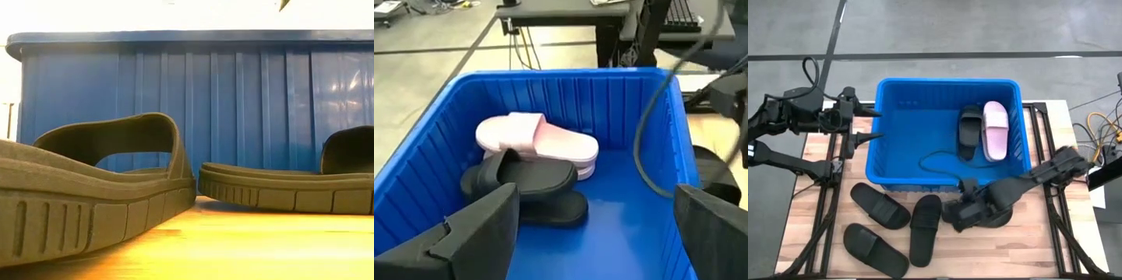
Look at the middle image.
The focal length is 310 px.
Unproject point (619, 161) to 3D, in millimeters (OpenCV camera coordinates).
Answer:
(128, 48, 675)

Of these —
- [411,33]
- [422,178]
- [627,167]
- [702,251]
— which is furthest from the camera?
[411,33]

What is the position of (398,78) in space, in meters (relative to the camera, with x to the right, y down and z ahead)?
(-1.515, -0.571, 2.915)

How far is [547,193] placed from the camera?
52.3cm

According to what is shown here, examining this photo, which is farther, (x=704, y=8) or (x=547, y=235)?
(x=704, y=8)

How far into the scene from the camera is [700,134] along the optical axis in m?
0.71

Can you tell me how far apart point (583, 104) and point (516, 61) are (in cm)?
240.5

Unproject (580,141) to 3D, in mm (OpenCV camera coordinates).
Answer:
(40, 2, 647)

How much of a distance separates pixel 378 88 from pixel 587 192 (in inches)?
111.60

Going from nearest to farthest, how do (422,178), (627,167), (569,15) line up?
(422,178) < (627,167) < (569,15)

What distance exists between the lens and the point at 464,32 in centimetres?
353.7

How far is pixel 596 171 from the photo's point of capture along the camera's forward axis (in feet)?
2.18

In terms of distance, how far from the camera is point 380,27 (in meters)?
3.92

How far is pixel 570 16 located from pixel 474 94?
49.6cm

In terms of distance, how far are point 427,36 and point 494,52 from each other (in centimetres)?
100.8

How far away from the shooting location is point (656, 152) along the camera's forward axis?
59.6 centimetres

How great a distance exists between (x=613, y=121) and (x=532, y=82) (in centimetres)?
18.7

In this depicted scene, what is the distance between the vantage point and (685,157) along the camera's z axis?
1.375 ft

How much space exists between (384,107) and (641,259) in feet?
8.69

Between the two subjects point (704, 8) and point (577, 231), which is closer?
point (577, 231)

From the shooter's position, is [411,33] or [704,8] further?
[411,33]

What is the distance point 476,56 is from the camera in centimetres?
309.4

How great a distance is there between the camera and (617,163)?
0.67m
